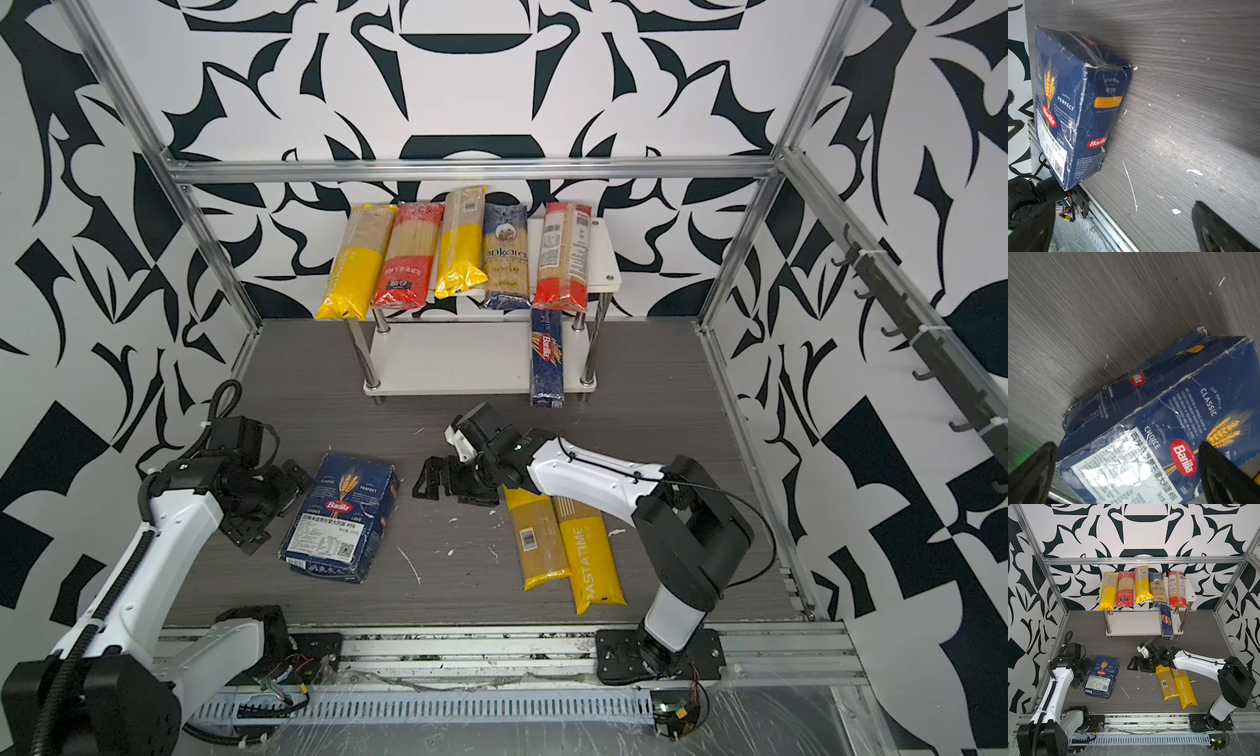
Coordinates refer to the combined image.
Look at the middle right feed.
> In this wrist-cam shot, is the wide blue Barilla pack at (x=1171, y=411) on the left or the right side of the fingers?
right
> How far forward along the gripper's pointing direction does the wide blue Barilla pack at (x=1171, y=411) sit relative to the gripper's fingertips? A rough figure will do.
0.03 m
